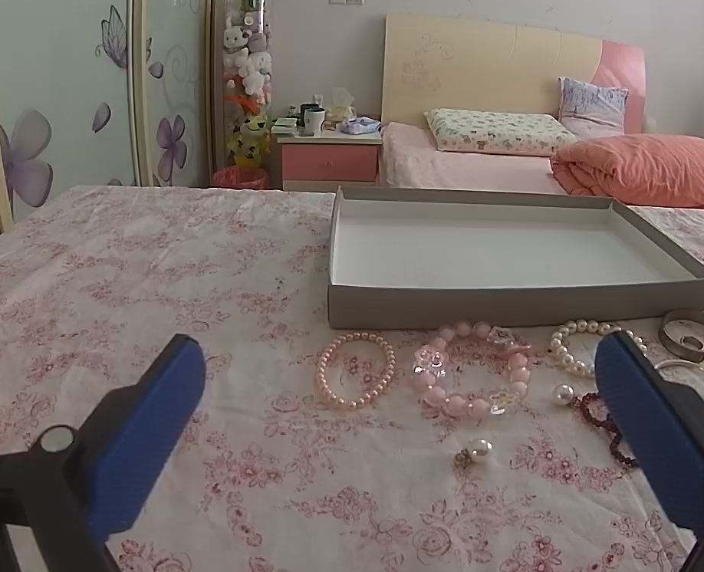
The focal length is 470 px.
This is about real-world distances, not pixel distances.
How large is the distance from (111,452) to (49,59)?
4.015ft

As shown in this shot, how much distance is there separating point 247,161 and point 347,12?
2.887 ft

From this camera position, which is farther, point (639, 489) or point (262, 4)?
point (262, 4)

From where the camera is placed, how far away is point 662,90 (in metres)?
2.149

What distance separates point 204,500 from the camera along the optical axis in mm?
201

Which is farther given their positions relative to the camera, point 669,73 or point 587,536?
point 669,73

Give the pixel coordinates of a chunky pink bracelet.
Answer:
(470, 373)

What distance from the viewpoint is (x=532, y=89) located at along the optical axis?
2112 millimetres

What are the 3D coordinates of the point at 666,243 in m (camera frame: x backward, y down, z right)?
(-0.387, -0.031, 0.305)

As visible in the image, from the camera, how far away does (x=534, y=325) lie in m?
0.327

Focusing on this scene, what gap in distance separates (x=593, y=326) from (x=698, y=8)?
2937 millimetres

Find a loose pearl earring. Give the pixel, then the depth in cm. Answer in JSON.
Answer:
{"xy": [478, 450], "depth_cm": 22.5}

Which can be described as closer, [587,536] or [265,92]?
[587,536]

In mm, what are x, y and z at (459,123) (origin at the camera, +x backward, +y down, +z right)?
(-1905, -693, 461)

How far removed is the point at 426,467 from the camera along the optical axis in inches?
8.80

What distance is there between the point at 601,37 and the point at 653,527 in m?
2.635

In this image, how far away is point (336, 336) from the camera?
1.050ft

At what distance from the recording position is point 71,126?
41.78 inches

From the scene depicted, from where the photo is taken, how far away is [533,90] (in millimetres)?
2115
